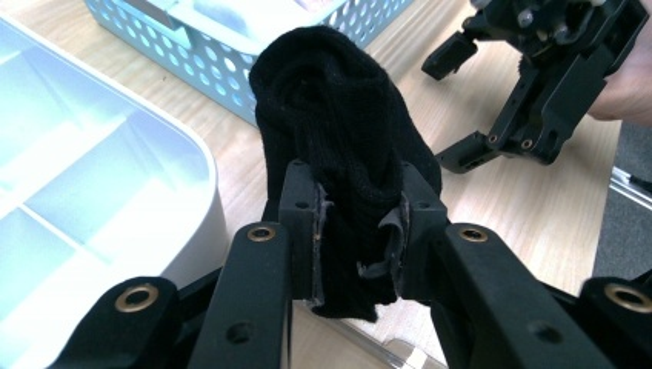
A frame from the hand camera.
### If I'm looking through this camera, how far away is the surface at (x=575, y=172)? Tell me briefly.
About 26 cm.

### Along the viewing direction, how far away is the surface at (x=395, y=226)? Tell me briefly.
The camera is 8 cm from the surface at (x=395, y=226).

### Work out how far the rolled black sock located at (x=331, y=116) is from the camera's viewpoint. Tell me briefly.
About 9 cm from the camera.

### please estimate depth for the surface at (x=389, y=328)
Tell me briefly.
Depth: 19 cm.

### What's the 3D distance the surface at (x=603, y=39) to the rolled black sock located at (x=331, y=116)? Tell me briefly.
Close to 17 cm.

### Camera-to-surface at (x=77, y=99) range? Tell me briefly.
Close to 20 cm.

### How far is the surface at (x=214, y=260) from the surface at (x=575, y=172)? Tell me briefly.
Close to 27 cm.

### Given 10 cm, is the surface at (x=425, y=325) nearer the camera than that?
no

